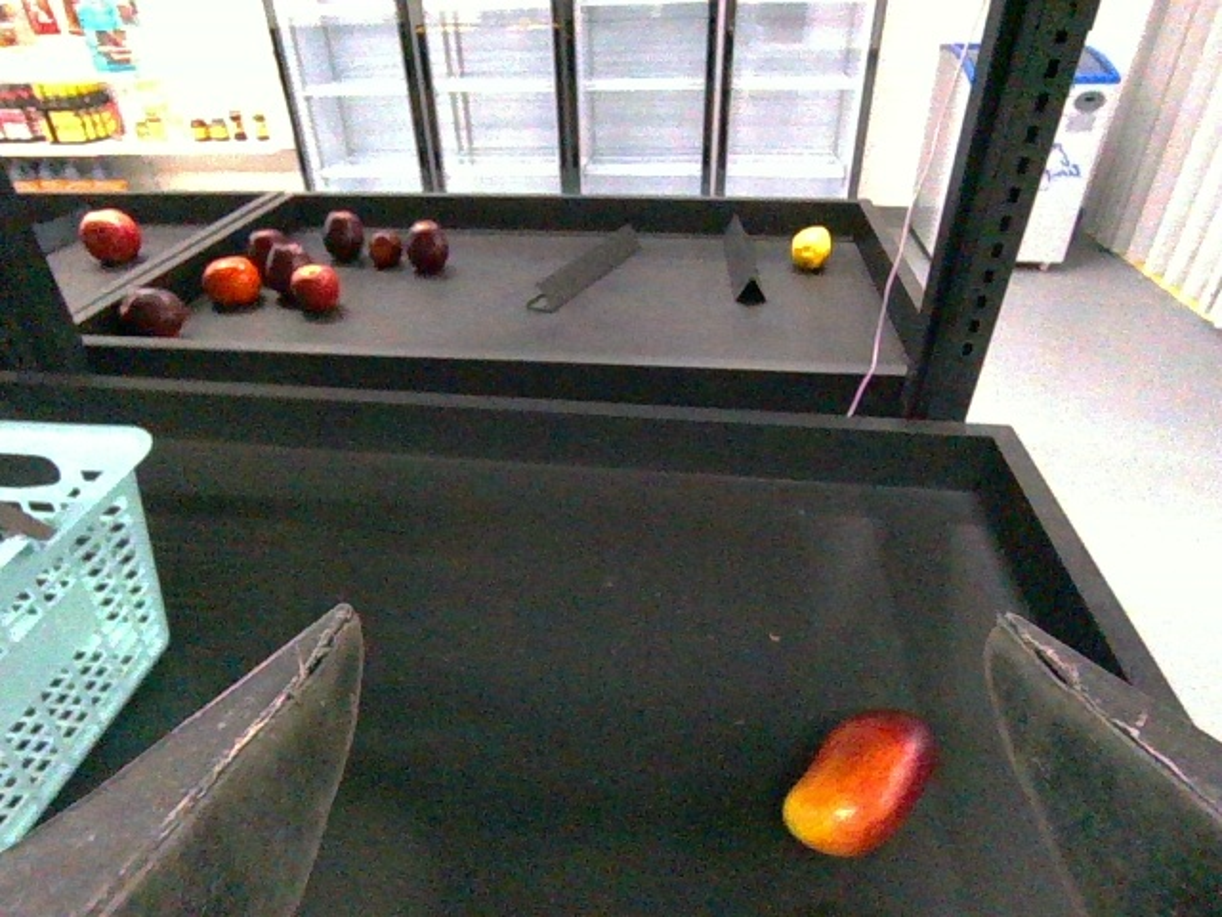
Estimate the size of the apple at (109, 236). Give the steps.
Real span: about 10.3 cm
Opposite edges: (109, 209), (109, 264)
Span in the image = 264 - 209 = 55 px
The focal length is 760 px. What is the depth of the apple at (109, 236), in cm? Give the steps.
Distance = focal length * real span / span in the image = 760 * 10.3 / 55 = 142.3 cm
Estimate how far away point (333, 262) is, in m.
1.398
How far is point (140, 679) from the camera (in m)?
0.576
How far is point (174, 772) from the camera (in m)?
0.069
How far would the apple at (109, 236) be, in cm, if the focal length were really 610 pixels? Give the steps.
Distance = focal length * real span / span in the image = 610 * 10.3 / 55 = 114.2 cm
